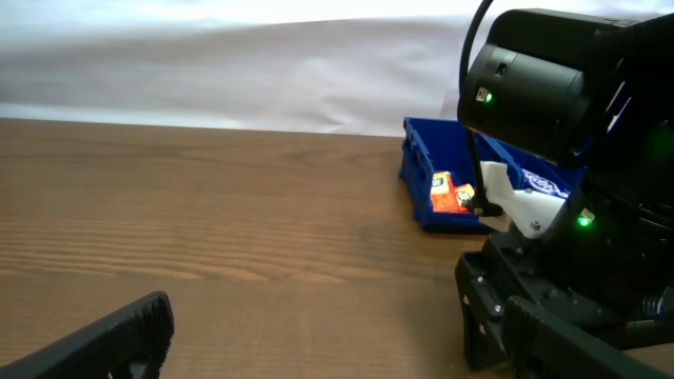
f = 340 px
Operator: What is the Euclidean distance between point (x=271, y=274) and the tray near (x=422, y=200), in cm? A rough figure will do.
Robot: roughly 19 cm
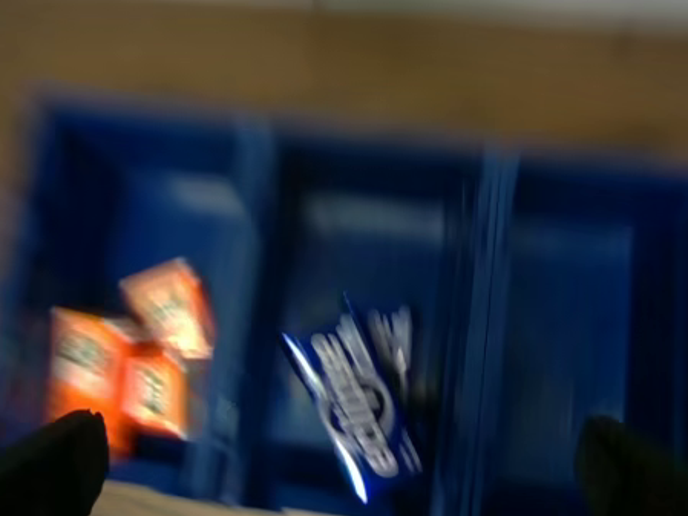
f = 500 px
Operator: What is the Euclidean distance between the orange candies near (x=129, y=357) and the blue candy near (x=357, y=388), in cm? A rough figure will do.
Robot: roughly 11 cm
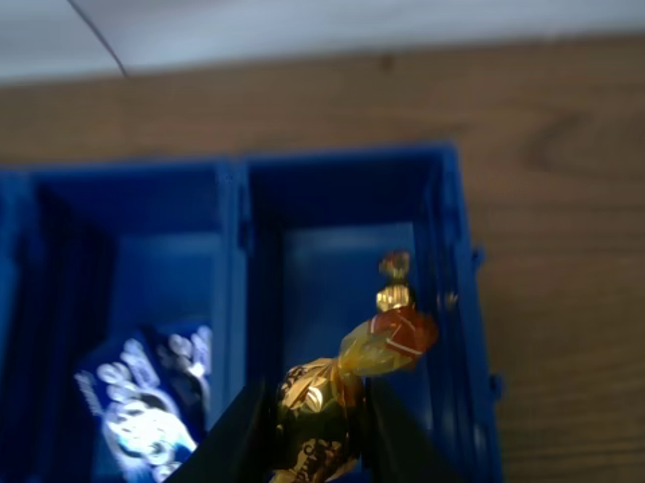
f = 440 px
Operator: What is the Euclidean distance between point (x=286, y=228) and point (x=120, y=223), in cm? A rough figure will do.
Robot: roughly 10 cm
